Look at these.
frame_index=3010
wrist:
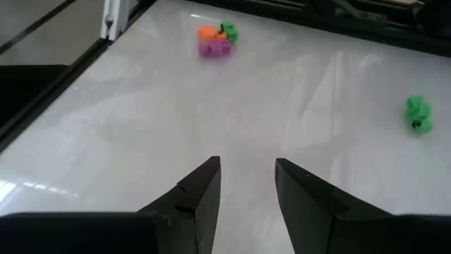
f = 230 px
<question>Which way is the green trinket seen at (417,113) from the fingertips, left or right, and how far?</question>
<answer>Just about 0.159 m to the right.</answer>
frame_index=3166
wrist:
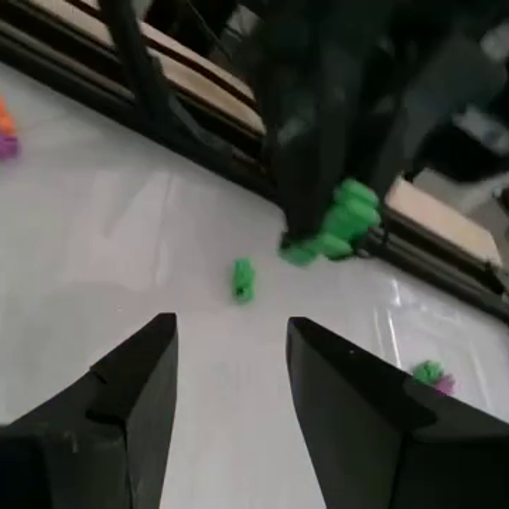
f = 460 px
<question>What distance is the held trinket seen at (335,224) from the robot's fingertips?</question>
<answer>About 0.053 m from the held trinket seen at (335,224).</answer>
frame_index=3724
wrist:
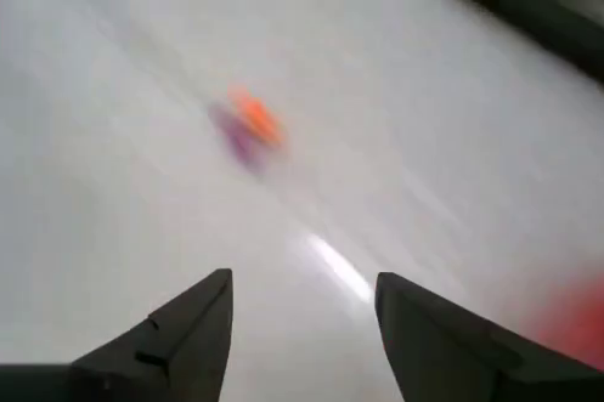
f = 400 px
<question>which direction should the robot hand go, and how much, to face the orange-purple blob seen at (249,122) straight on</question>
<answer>0.025 m to the left and 0.027 m up should do it.</answer>
